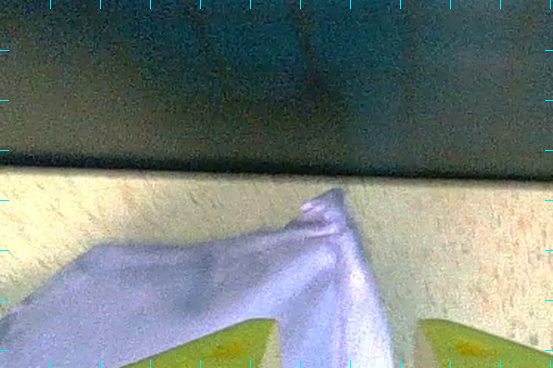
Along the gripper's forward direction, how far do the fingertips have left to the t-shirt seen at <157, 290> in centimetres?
14.7
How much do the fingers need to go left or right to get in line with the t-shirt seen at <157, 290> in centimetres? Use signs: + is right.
-8.9
